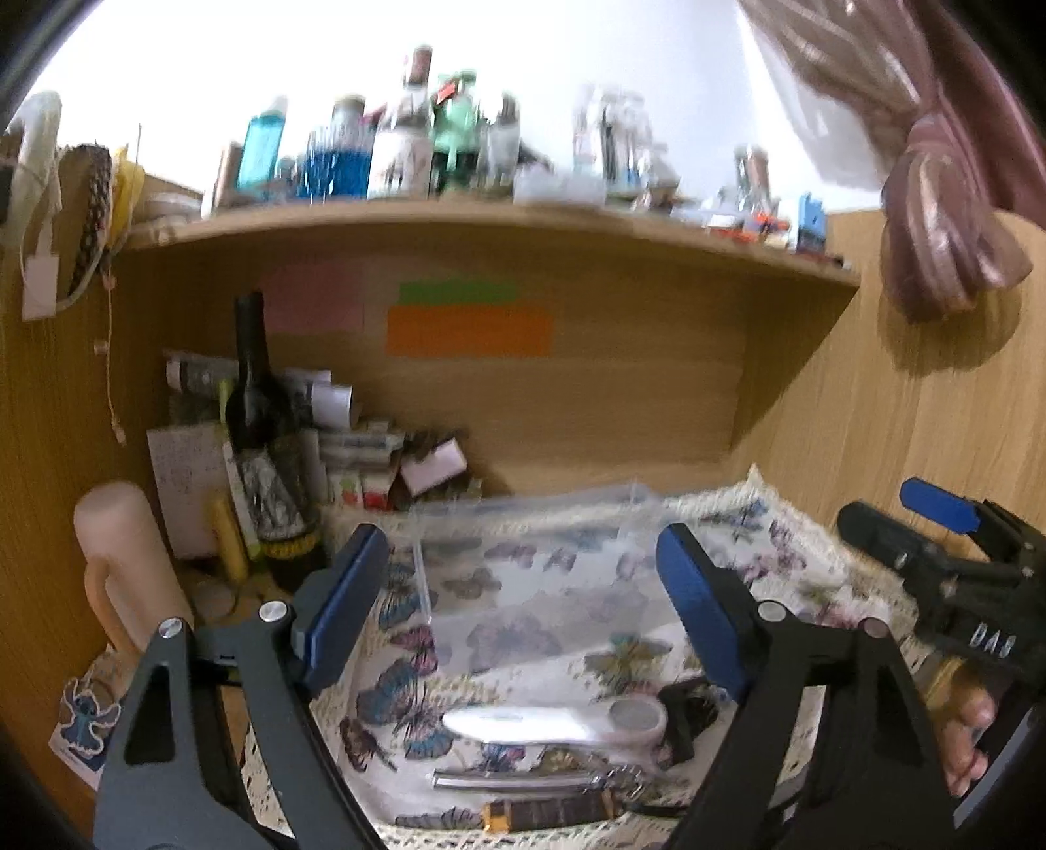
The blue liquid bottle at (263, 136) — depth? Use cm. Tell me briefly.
I'd say 26.7 centimeters.
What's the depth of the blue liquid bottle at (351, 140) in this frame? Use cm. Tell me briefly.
It's about 24.5 centimeters away.
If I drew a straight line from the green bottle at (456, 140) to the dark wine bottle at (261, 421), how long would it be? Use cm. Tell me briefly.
33.5 centimeters or so.
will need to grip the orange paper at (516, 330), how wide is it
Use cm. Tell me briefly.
6.5 centimeters wide.
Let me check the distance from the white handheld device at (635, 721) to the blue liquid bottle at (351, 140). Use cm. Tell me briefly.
About 47.4 centimeters apart.
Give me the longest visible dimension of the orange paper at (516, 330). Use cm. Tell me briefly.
I'd put the orange paper at (516, 330) at 20.7 centimeters.
